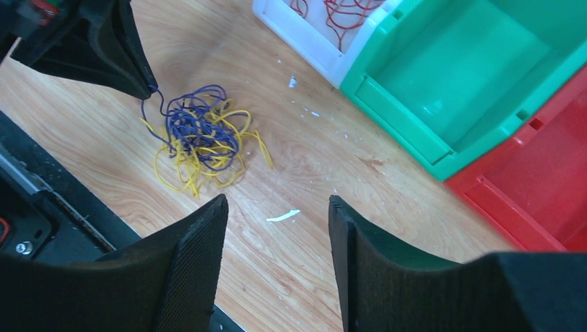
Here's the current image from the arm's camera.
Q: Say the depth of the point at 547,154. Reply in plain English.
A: About 26.4 centimetres.
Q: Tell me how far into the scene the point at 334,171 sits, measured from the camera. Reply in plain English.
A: The camera is 29.2 centimetres from the point at 334,171.
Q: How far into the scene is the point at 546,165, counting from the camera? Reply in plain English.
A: The depth is 26.3 centimetres.
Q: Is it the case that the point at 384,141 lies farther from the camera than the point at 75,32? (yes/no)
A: yes
